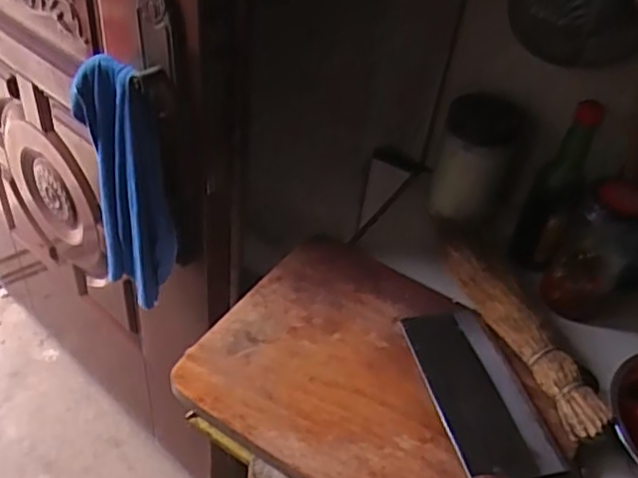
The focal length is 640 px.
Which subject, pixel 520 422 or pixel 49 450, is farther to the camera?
pixel 49 450

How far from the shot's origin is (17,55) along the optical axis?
3.514ft

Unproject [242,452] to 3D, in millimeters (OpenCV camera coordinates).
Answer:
(-78, 220, 658)

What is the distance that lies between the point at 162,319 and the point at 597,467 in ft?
2.97

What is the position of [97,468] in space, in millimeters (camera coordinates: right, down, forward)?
(-537, 558, 1546)

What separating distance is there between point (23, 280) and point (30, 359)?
10.31 inches

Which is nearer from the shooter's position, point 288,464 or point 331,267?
point 288,464

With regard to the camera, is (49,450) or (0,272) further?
(0,272)

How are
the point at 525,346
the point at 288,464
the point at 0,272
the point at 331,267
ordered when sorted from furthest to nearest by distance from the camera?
the point at 0,272, the point at 331,267, the point at 525,346, the point at 288,464

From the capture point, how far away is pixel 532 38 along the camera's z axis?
0.87 m

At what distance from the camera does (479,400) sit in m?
0.71

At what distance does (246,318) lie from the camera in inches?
29.83

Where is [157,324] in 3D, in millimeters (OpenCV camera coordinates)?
(-340, 180, 1344)

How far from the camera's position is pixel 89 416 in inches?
64.66

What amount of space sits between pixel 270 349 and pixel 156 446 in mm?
992

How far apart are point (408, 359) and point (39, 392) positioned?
127.5 centimetres

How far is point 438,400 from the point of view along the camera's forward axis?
71.0 centimetres

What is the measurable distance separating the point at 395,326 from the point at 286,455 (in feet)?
0.70

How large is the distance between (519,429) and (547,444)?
0.03 meters

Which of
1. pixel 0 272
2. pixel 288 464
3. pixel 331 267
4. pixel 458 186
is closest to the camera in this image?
pixel 288 464

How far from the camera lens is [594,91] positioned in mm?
835

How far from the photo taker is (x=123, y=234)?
0.92 meters

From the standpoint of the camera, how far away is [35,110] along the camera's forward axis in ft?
3.80
